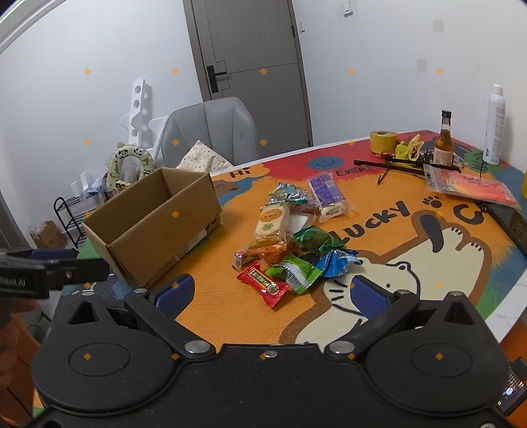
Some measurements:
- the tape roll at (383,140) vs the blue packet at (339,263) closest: The blue packet.
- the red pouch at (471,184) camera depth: 38.0 cm.
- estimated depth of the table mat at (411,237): 33.0 cm.
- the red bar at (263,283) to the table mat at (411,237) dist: 23.2 cm.
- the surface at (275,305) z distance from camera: 28.2 cm.
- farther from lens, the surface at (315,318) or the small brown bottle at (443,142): The small brown bottle at (443,142).
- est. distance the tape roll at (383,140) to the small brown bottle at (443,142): 16.6 cm.
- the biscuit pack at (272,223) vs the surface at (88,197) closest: The biscuit pack at (272,223).
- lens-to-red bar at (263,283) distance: 28.9 cm.
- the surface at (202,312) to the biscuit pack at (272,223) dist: 14.7 cm.
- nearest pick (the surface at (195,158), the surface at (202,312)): The surface at (202,312).
